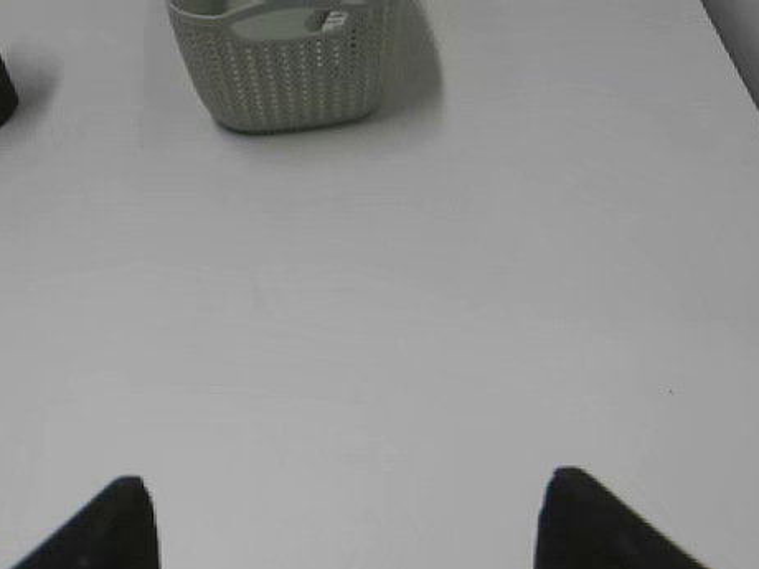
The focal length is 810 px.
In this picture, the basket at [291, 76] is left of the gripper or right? The answer is left.
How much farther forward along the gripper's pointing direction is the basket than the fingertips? It's 42.7 cm.
